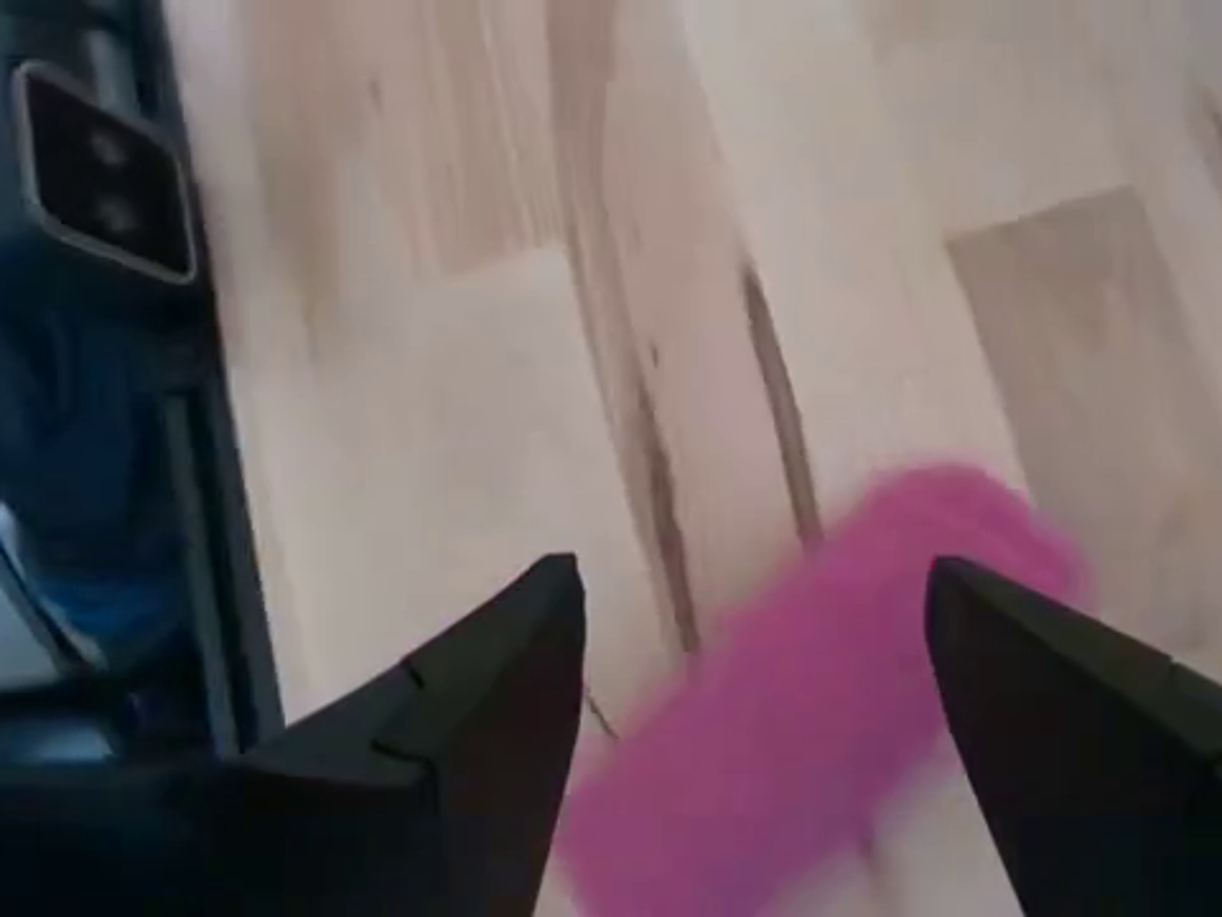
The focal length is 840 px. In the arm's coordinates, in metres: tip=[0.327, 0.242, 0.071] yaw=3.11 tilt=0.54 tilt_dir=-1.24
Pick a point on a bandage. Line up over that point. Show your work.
Bandage: at (821, 689)
Going straight down, the gripper lands at: (811, 590)
Offset right in the picture: about 0.002 m
Offset up in the picture: about -0.021 m
Picture right, in the arm's axes = (cos(yaw), sin(yaw)) = (cos(3.11), sin(3.11)) = (-1.000, 0.032)
Picture up, in the arm's axes = (-sin(yaw), cos(yaw)) = (-0.032, -1.000)
Move = offset right * picture right + offset up * picture up = 0.002 * (-1.000, 0.032) + (-0.021) * (-0.032, -1.000) = (-0.001, 0.021) m
New position = tip + move = (0.327, 0.242) + (-0.001, 0.021) = (0.326, 0.263) m
Distance to move = sqrt((-0.001)^2 + 0.021^2) = 0.021 m
Lined up before the move (within 0.02 m)? 0.021 >= 0.02, so no
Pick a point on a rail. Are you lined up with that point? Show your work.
Rail: at (212, 513)
Going straight down, the gripper lands at: (811, 590)
Offset right in the picture: about -0.155 m
Offset up in the picture: about 0.019 m
Picture right, in the arm's axes = (cos(yaw), sin(yaw)) = (cos(3.11), sin(3.11)) = (-1.000, 0.032)
Picture up, in the arm's axes = (-sin(yaw), cos(yaw)) = (-0.032, -1.000)
Move = offset right * picture right + offset up * picture up = -0.155 * (-1.000, 0.032) + 0.019 * (-0.032, -1.000) = (0.154, -0.024) m
New position = tip + move = (0.327, 0.242) + (0.154, -0.024) = (0.481, 0.218) m
Distance to move = sqrt(0.154^2 + (-0.024)^2) = 0.156 m
Lined up (within 0.02 m)? 0.156 >= 0.02, so no
